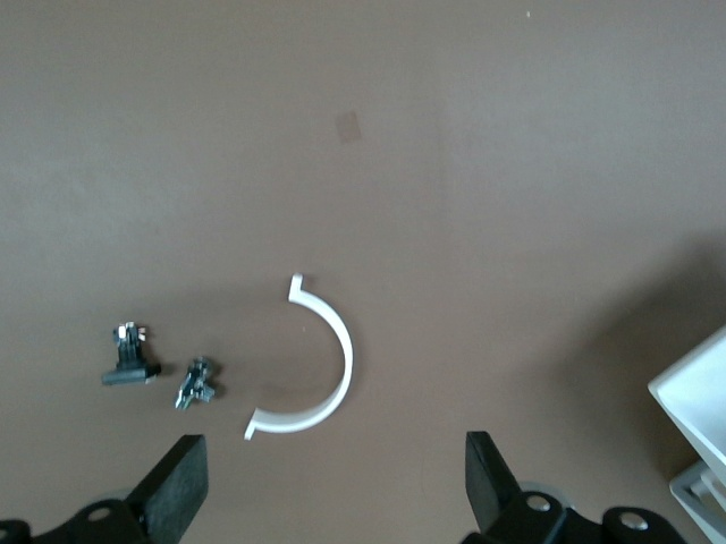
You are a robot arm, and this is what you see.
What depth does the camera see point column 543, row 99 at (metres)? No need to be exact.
0.45m.
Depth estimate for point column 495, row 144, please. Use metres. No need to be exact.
0.46m.
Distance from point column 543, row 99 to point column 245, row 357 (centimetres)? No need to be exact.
42cm.
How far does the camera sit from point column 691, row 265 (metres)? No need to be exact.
0.48m.
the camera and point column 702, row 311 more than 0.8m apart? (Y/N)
N.
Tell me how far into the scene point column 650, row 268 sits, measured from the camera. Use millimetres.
479mm.
